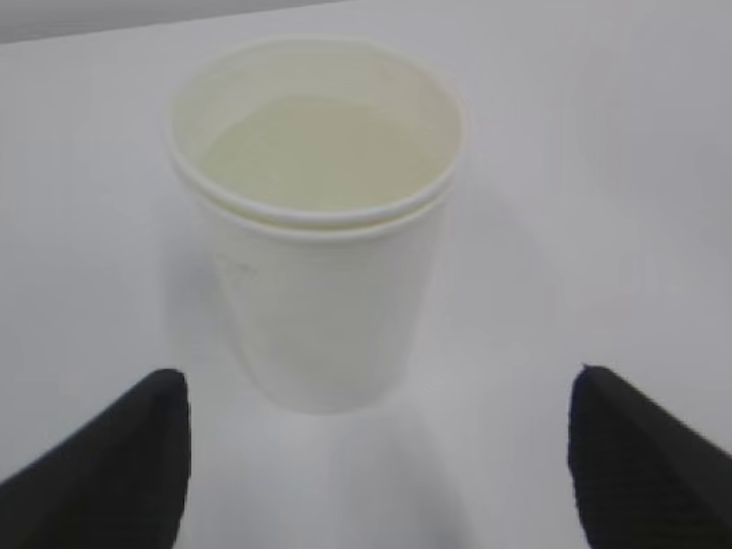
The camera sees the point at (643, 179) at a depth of 28.0 cm.
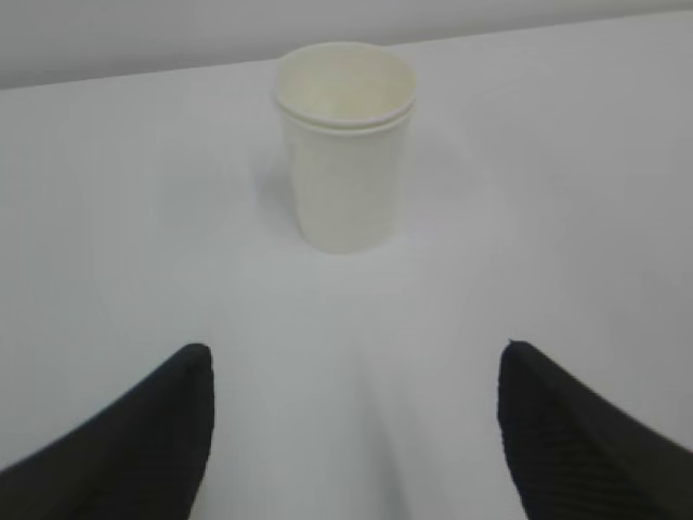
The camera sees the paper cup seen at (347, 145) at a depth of 23.0 cm.
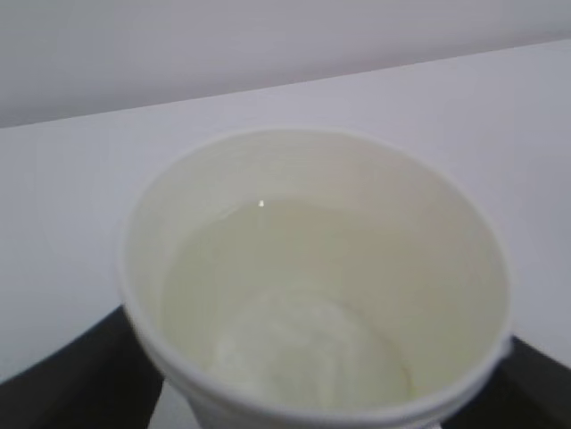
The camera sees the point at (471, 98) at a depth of 32.1 cm.
